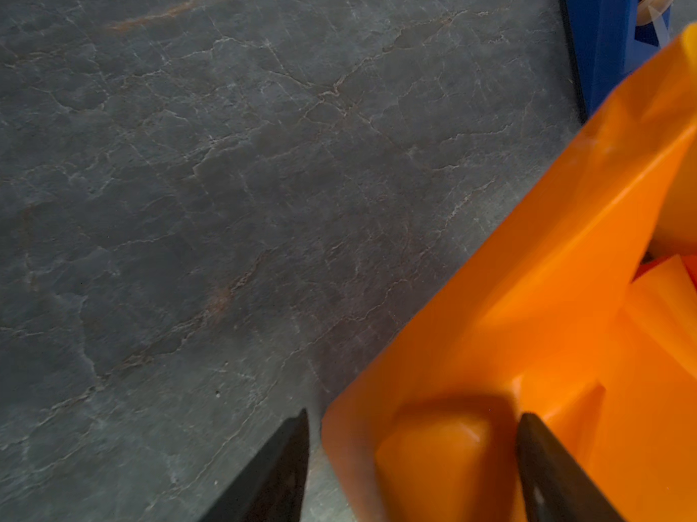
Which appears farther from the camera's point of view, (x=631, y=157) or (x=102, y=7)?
(x=102, y=7)

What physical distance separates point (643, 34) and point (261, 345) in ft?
1.260

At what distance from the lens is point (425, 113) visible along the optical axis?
0.839ft

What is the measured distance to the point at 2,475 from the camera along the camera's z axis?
18.6cm

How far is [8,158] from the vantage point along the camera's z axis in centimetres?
20.7

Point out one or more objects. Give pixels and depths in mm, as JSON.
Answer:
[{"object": "bright blue tape dispenser", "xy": [601, 23], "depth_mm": 262}]

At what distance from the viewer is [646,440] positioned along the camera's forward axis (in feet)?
0.325

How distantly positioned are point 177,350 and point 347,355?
0.092 m

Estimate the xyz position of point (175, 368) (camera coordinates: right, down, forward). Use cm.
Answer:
(-8.9, 5.3, 20.3)

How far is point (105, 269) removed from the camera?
0.205m

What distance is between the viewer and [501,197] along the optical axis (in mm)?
255

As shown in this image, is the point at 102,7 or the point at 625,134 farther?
the point at 102,7

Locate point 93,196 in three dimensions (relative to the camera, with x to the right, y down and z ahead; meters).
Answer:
(-0.135, -0.033, 0.210)

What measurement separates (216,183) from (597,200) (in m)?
0.207

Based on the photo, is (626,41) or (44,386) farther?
(626,41)

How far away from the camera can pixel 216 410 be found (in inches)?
7.96

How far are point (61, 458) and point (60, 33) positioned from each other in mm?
214

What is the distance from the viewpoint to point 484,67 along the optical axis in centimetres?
27.4
